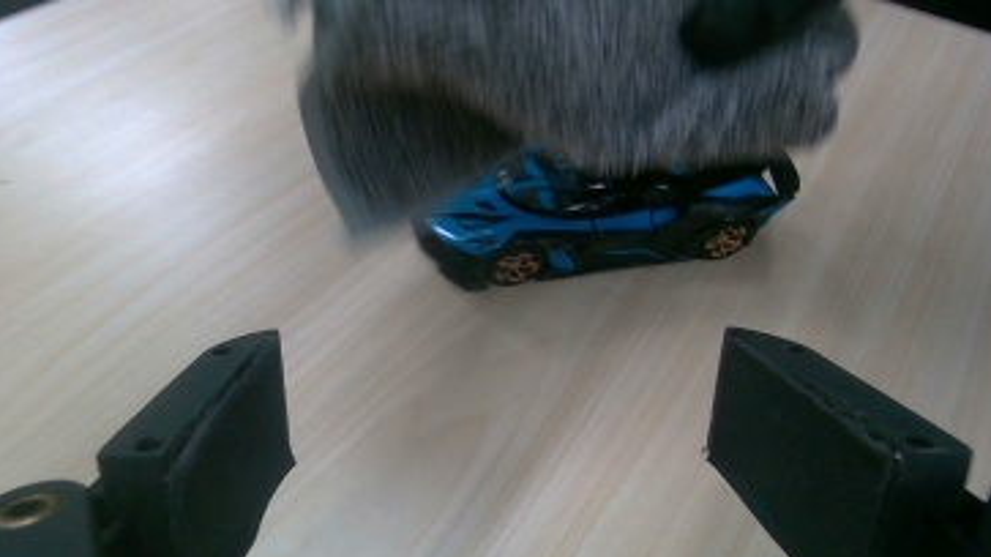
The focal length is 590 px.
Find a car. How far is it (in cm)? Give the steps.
Position in the image: (550, 222)
Edge pixels: (416, 232), (797, 182)
Size in the image = √((797 - 416)² + (232 - 182)²) = 384 px
Actual size ≈ 15.1 cm
Depth = focal length × actual size / size in the image = 590 × 15.1 / 384 = 23.2 cm
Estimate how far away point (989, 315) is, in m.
0.239
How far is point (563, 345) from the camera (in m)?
0.220
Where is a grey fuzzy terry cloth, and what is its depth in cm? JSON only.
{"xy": [449, 83], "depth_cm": 12.6}
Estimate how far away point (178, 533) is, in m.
0.064
